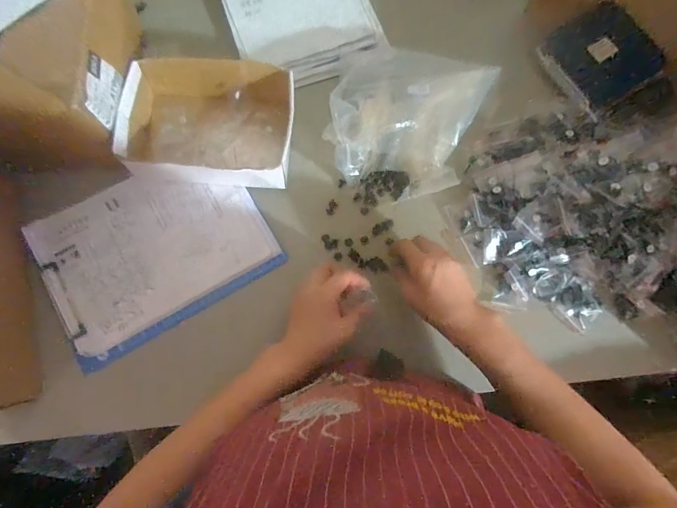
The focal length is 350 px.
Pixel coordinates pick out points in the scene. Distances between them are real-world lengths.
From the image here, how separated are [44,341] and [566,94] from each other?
85.8 cm

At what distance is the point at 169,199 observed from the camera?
503 millimetres

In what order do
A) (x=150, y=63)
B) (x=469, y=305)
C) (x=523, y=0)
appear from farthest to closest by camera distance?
1. (x=523, y=0)
2. (x=150, y=63)
3. (x=469, y=305)

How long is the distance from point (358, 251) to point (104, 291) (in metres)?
0.358

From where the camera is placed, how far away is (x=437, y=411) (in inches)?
11.25

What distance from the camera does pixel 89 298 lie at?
1.481 feet

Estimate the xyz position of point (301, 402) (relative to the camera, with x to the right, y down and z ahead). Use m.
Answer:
(-0.032, 0.123, 0.285)

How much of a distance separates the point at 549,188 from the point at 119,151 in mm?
571

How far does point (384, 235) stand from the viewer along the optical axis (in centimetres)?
52.6

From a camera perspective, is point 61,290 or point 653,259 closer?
point 61,290

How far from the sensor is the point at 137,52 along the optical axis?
20.20 inches

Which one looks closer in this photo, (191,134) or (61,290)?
(61,290)

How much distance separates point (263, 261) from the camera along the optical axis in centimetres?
49.7

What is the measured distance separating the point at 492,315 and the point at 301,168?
32.7 cm

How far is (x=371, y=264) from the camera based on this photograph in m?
0.512

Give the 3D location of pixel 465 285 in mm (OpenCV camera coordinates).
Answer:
(147, 39, 427)

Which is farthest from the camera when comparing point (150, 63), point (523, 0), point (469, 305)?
point (523, 0)

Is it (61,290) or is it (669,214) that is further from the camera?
(669,214)

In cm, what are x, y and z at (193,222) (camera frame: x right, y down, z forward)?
(-21.3, -4.5, 50.0)

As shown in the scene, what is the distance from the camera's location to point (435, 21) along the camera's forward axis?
2.226ft

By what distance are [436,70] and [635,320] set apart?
1.449ft

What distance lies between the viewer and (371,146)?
48.0 cm

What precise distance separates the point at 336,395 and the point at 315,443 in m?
0.056
